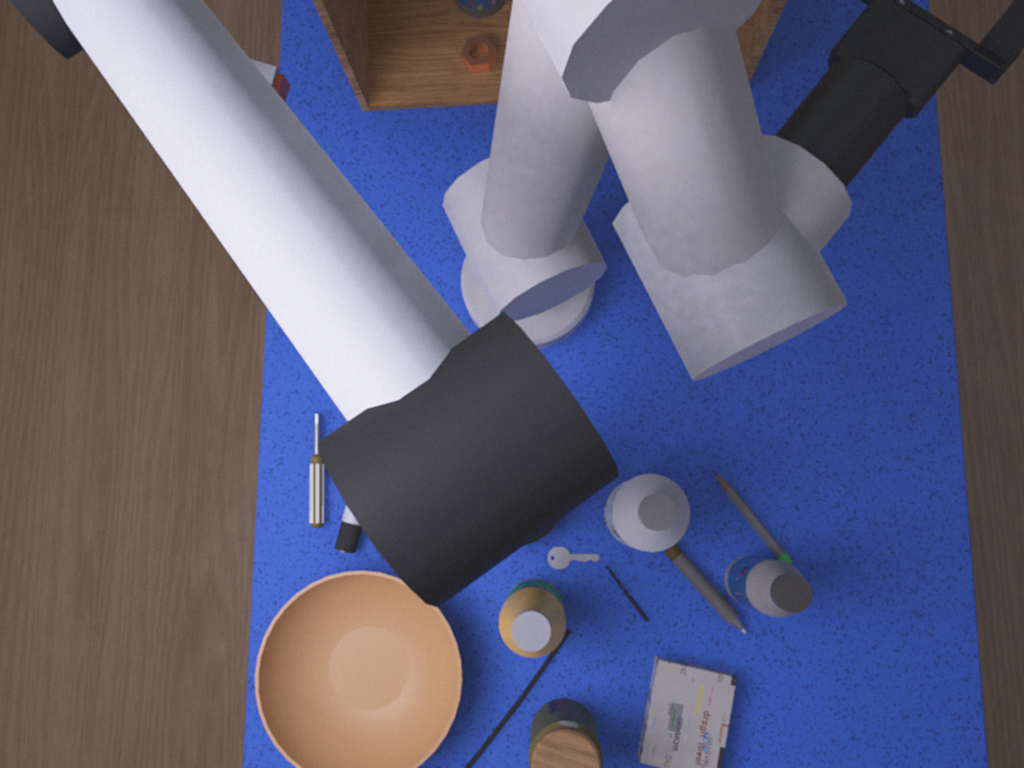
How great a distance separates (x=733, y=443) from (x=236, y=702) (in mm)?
1019

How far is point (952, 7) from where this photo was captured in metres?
1.573

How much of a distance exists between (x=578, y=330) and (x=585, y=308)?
3.6 centimetres

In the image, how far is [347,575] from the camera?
30.93 inches

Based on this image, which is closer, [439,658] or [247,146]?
[247,146]

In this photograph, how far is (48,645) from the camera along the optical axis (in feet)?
4.779

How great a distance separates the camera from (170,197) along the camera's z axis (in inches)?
62.05

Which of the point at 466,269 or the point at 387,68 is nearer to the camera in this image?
the point at 466,269

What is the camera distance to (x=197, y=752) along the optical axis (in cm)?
141.9

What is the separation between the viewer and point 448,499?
0.304 metres

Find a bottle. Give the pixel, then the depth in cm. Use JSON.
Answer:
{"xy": [647, 513], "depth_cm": 68.7}

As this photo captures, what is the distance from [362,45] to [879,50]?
54.9cm

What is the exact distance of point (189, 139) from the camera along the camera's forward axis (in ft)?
1.242

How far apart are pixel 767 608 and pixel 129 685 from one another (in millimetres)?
1177

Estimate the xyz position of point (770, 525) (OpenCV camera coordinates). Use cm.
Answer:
(25.1, 13.8, 82.7)

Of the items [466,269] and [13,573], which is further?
[13,573]

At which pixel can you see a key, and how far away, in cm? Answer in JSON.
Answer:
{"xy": [566, 557], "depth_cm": 82.7}

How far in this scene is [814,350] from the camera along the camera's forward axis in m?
0.852

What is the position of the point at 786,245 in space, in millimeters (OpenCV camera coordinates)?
(155, -78, 480)
